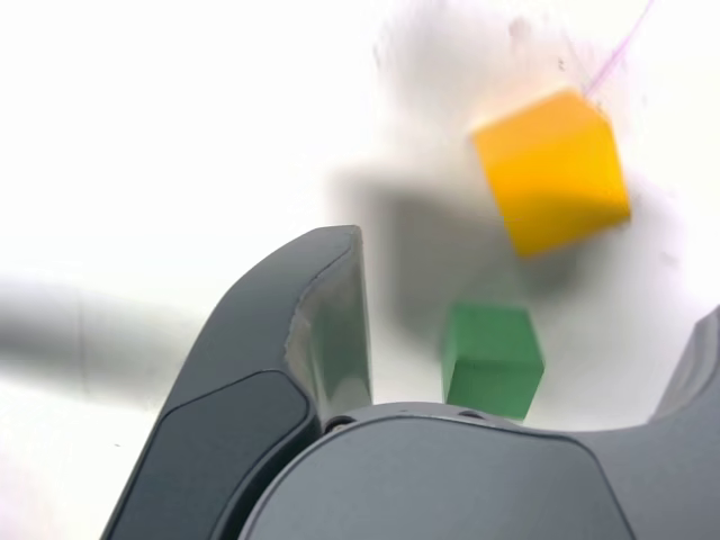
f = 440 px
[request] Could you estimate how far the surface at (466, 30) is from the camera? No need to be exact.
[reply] Approx. 16 cm.
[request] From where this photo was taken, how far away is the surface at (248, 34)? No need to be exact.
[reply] Approx. 17 cm.
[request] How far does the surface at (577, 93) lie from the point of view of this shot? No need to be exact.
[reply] Approx. 16 cm.
